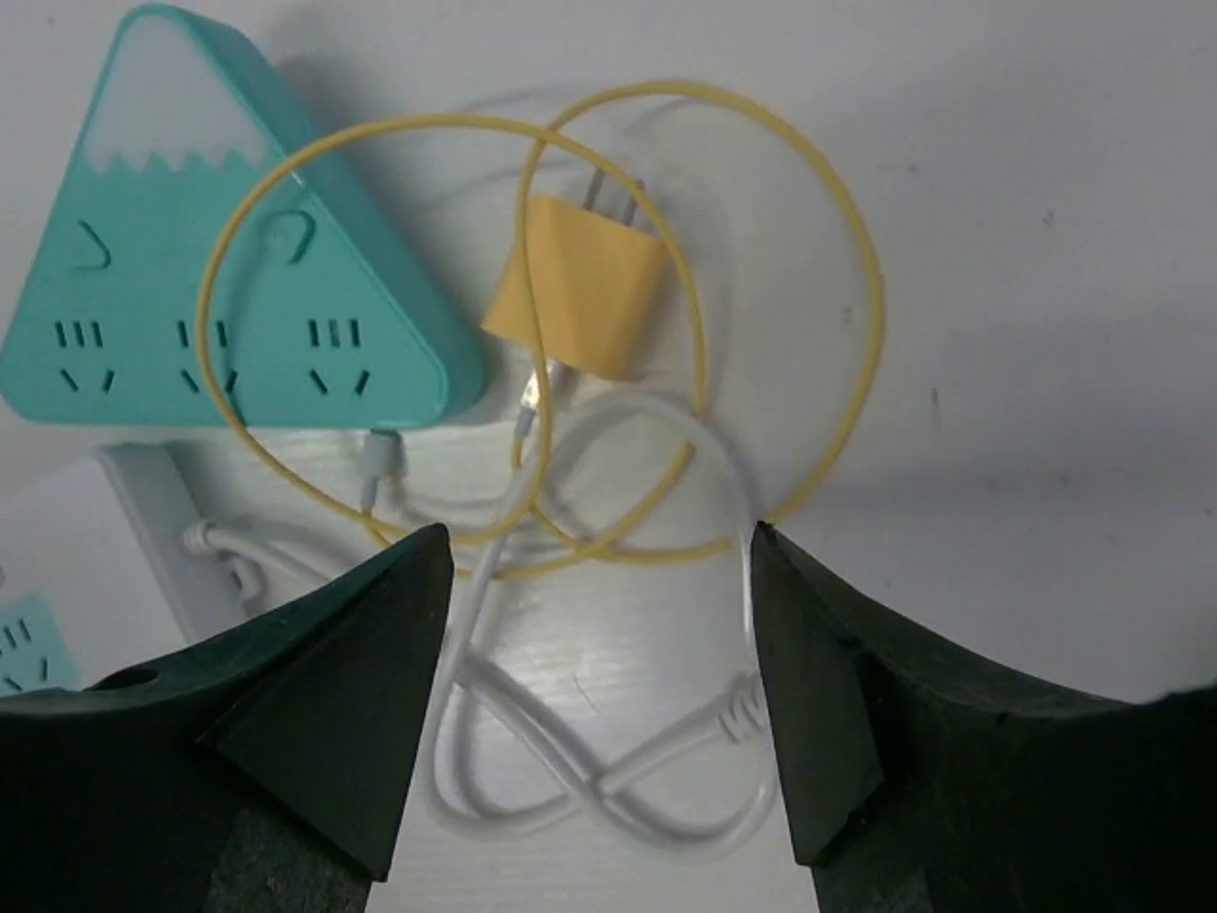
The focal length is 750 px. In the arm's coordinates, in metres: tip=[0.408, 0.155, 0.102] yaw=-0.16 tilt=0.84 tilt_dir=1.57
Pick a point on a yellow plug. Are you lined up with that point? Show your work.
Yellow plug: pixel (598, 267)
Where the gripper would land, going straight down: (658, 498)
Gap right in the picture ≈ -0.013 m
Gap up in the picture ≈ 0.067 m
Picture right, in the arm's axes = (cos(yaw), sin(yaw)) = (cos(-0.16), sin(-0.16)) = (0.987, -0.159)
Picture up, in the arm's axes = (-sin(yaw), cos(yaw)) = (0.159, 0.987)
Move = gap right × picture right + gap up × picture up = -0.013 × (0.987, -0.159) + 0.067 × (0.159, 0.987) = (-0.002, 0.068) m
Goal = tip + move = (0.408, 0.155) + (-0.002, 0.068) = (0.406, 0.223) m
Length of the move = √((-0.002)² + 0.068²) = 0.068 m
Lined up (within 0.02 m)? 0.068 ≥ 0.02, so no
